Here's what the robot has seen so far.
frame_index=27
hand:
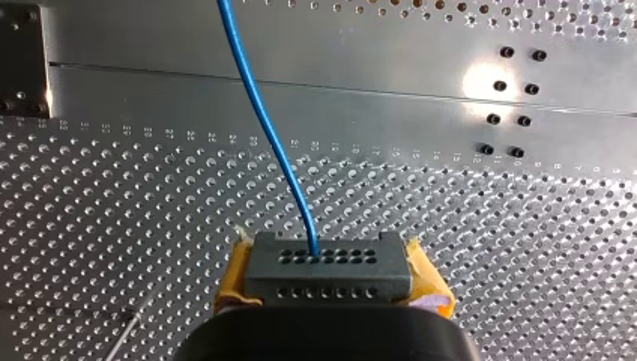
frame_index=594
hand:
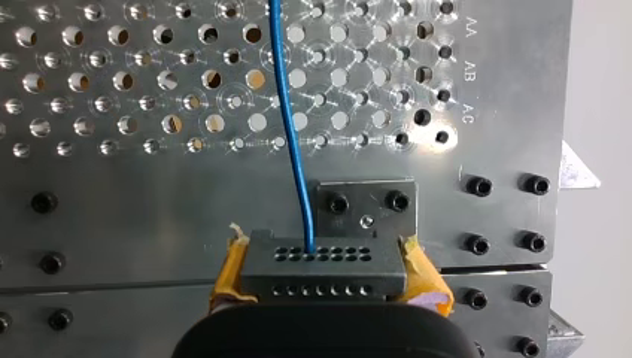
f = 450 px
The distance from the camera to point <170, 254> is 223 mm.
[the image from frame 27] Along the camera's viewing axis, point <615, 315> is 500 mm out.
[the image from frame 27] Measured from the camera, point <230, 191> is 452 mm away.
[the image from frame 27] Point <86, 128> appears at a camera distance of 432 mm.
